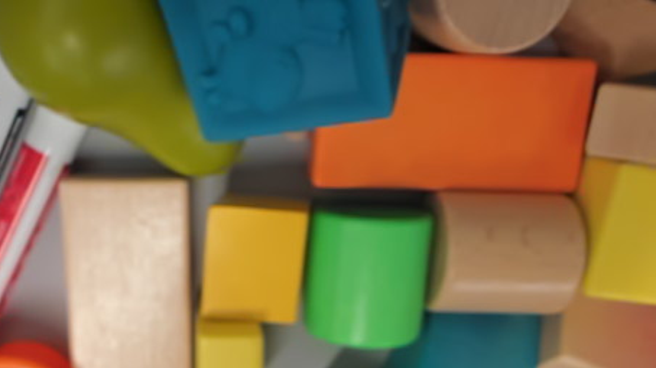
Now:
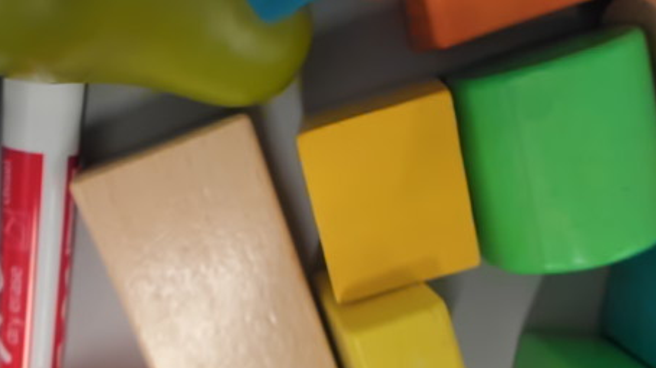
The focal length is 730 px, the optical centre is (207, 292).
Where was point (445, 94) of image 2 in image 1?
[304, 214]
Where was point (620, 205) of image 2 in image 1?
[383, 316]
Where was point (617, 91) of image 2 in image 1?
[401, 249]
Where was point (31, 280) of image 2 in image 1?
[9, 232]
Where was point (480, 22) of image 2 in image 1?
[343, 178]
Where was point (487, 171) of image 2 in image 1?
[317, 268]
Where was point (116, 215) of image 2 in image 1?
[82, 212]
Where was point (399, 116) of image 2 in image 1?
[274, 217]
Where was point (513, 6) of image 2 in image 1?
[365, 176]
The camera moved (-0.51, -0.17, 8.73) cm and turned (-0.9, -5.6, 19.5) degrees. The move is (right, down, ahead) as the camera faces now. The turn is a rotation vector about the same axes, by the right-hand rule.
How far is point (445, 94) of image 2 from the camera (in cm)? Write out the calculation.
Same point in image 1: (304, 214)
Lens distortion: small
Without the rotation = (304, 214) rotated by (0.9, 5.6, -19.5) degrees = (342, 161)
Shift in x = 342 - 445 = -103 px
Pixels from centre = 342 - 207 = 135 px
Depth = (focal length * move right - pixels from centre * move ahead) / shift = (730 * (-0.51) - 135 * 8.73) / (-103) = (-372.3 - 1178.55) / (-103) = -1550.85 / (-103) = 15.1 cm
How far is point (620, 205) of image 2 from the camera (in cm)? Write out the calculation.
Same point in image 1: (383, 316)
Lens distortion: small
Without the rotation = (383, 316) rotated by (0.9, 5.6, -19.5) degrees = (455, 231)
Shift in x = 455 - 620 = -165 px
Pixels from centre = 455 - 207 = 248 px
Depth = (focal length * move right - pixels from centre * move ahead) / shift = (730 * (-0.51) - 248 * 8.73) / (-165) = (-372.3 - 2165.04) / (-165) = -2537.34 / (-165) = 15.4 cm
